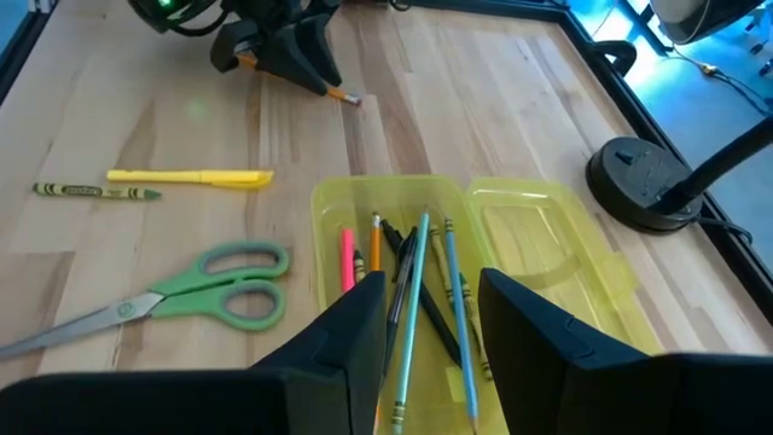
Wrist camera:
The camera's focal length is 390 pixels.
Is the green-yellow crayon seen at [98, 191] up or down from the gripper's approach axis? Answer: down
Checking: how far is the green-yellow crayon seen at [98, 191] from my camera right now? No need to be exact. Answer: about 0.32m
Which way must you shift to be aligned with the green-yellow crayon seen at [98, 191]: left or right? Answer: left
